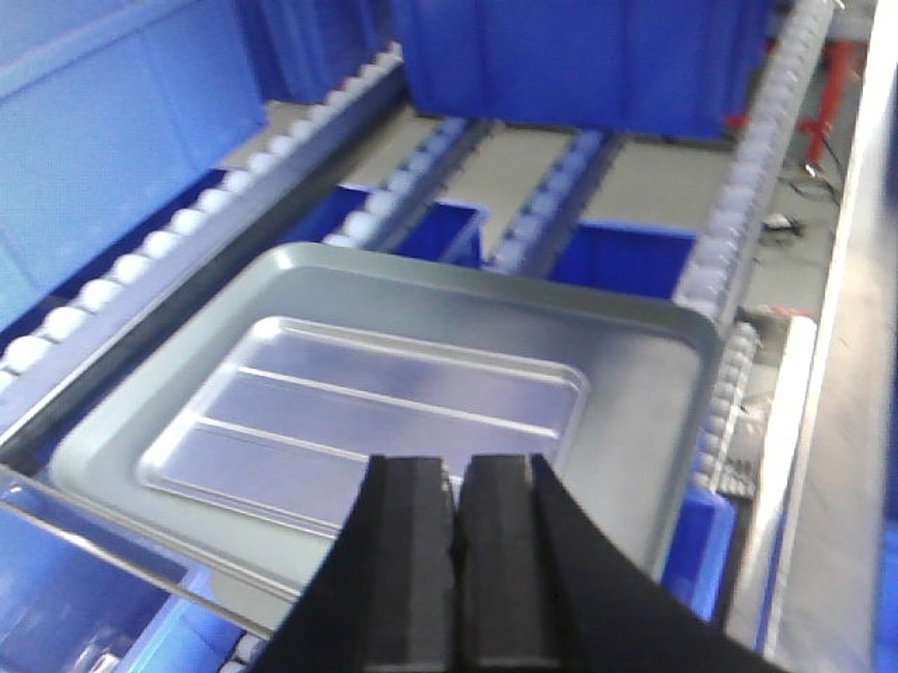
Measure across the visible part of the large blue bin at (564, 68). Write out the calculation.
Physical size ≈ 34.0 cm
Opposite edges: (407, 68), (744, 68)
Size in pixels = 744 − 407 = 337 px
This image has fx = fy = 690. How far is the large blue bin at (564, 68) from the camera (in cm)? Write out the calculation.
Distance = focal length × physical size / size in pixels = 690 × 34.0 / 337 = 69.6 cm
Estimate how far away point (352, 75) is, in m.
0.820
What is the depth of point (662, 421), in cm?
39.8
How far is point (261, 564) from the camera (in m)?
0.354
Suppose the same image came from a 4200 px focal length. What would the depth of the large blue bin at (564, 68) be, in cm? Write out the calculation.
Distance = focal length × physical size / size in pixels = 4200 × 34.0 / 337 = 423.7 cm
